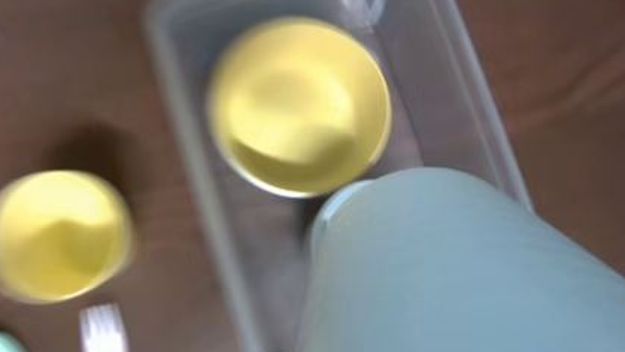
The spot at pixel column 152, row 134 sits 36 centimeters from the camera.
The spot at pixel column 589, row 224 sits 40 centimeters from the camera.
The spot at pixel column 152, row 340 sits 34 centimeters from the camera.
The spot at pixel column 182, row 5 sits 30 centimeters from the camera.
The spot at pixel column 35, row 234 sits 28 centimeters from the camera.
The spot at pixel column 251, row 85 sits 32 centimeters from the camera.
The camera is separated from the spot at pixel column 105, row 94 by 36 centimeters.
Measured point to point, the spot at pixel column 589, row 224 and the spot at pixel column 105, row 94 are 40 centimeters apart.
